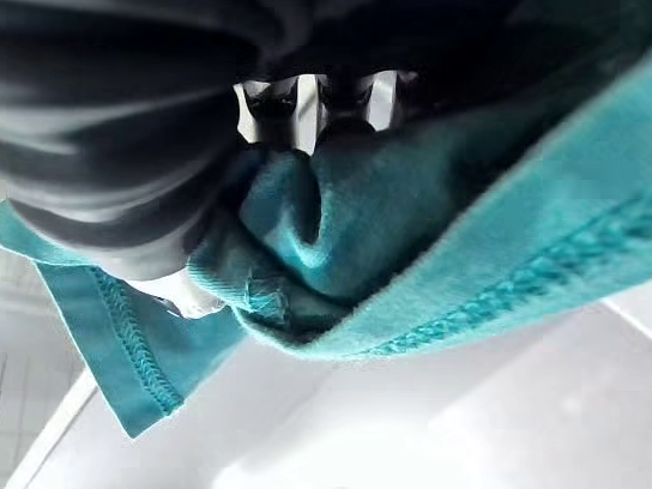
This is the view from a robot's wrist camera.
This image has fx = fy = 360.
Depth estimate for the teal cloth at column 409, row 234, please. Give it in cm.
6.4
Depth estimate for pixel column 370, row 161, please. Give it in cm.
6.7
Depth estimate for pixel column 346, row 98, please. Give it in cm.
10.0
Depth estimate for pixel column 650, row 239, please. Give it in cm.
4.8
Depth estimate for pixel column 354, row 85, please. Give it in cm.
9.6
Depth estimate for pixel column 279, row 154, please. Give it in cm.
7.6
